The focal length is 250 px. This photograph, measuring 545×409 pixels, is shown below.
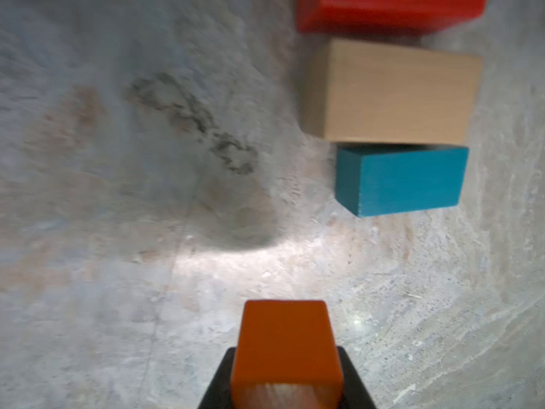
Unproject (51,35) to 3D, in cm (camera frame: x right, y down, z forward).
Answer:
(-7.7, -5.5, 9.4)

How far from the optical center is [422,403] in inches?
7.83

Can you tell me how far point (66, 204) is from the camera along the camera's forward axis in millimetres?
111

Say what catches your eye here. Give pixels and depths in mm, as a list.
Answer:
- smooth orange block (284, 337): 77 mm

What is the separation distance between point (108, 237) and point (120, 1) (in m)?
0.09

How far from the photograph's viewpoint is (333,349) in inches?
2.87

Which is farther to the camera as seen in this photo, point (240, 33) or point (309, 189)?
point (309, 189)

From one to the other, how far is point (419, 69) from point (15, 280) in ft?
0.61

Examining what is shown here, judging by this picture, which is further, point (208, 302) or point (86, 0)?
point (208, 302)

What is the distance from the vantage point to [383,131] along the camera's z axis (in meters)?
0.10

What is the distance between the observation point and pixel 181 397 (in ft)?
0.51

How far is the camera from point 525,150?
13.9 cm

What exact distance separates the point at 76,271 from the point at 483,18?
0.708ft

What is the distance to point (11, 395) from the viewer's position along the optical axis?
136 millimetres

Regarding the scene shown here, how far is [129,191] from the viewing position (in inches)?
4.47

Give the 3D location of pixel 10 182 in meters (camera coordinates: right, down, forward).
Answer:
(-0.104, -0.008, 0.106)

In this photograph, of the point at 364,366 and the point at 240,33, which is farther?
the point at 364,366

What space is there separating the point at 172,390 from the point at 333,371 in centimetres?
13.0
